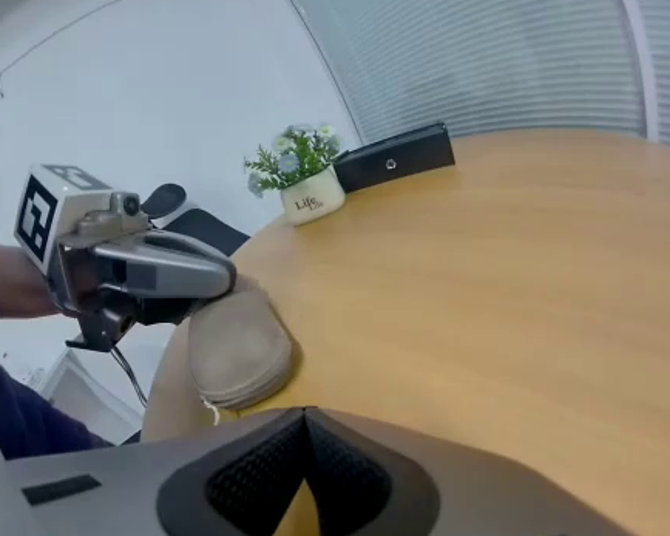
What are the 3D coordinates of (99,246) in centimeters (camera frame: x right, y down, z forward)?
(-16.2, -2.0, 11.6)

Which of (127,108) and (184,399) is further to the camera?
(127,108)

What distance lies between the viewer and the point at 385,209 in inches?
14.25

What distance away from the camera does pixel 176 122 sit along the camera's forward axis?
865 millimetres

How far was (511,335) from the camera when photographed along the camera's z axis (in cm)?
11.8

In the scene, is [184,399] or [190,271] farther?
[184,399]

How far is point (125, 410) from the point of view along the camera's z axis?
875 millimetres

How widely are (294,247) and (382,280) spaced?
0.673 ft

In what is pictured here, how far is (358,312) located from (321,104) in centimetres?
128.7

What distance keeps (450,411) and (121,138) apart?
4.518 feet

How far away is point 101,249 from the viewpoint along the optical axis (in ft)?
0.38

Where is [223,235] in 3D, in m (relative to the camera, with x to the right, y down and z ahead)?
(-0.516, -0.160, 1.009)

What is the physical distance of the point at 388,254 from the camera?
245 mm

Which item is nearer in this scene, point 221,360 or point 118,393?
point 221,360

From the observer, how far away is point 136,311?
0.17 metres

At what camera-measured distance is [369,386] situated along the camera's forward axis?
12.7cm

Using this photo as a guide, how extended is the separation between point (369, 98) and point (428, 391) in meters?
1.19
